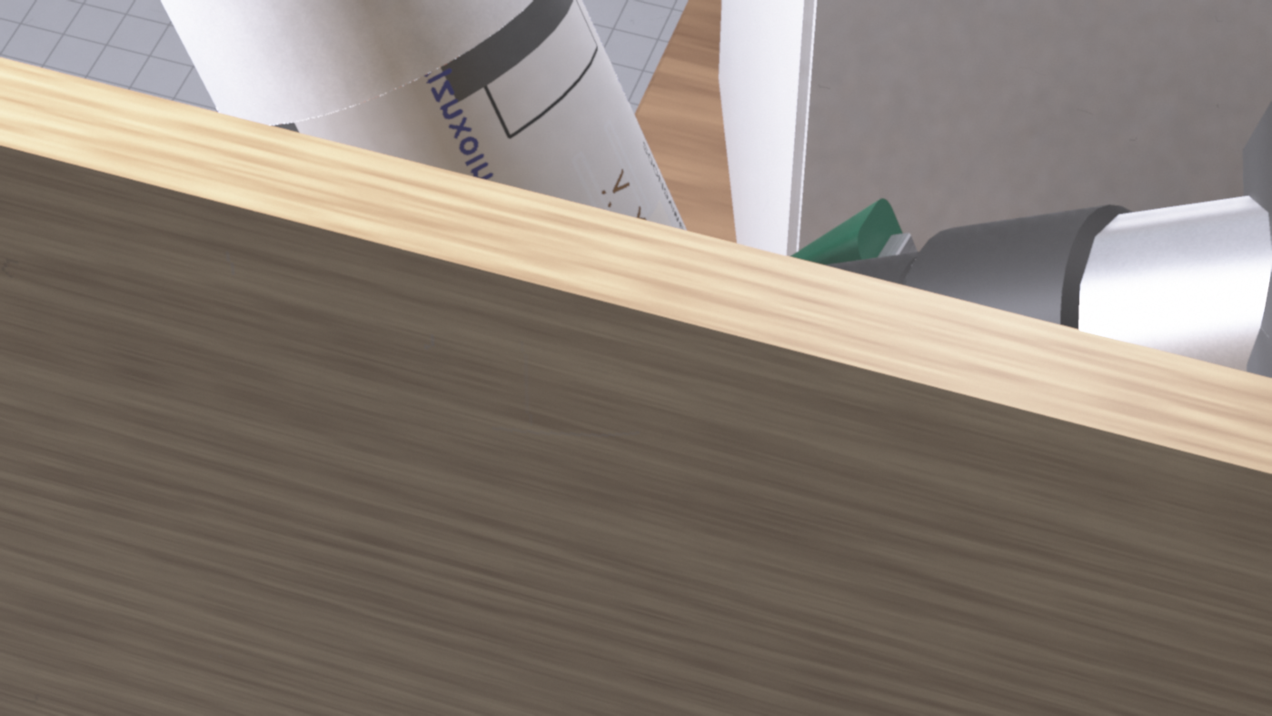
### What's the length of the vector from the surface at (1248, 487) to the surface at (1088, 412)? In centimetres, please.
2.9

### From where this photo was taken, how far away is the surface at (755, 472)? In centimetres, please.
56.1

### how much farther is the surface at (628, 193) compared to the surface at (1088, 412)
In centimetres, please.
21.8

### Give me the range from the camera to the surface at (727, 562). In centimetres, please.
58.3

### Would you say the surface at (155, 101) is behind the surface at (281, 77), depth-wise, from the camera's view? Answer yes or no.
No.

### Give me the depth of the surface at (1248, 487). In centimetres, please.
52.2

